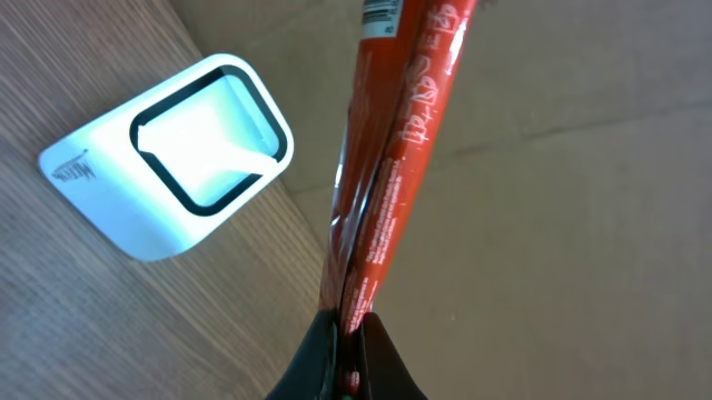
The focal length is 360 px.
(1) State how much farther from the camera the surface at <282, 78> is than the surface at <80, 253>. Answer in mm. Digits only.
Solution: 82
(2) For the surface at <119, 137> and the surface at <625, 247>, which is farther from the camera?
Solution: surface at <625, 247>
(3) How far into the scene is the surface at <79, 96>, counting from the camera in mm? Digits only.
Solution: 234
